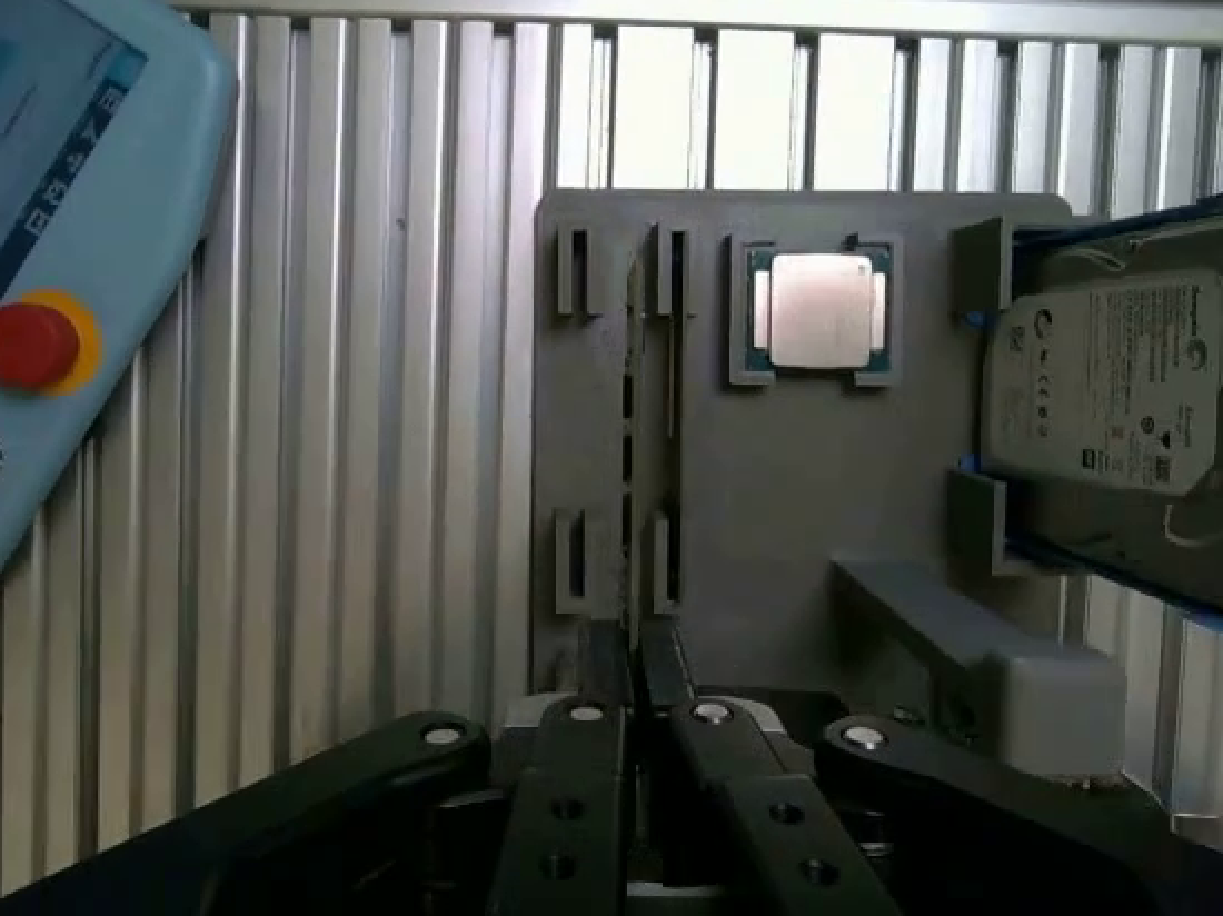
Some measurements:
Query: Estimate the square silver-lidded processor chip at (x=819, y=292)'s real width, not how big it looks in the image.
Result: 38 mm.
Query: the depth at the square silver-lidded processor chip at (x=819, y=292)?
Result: 324 mm.
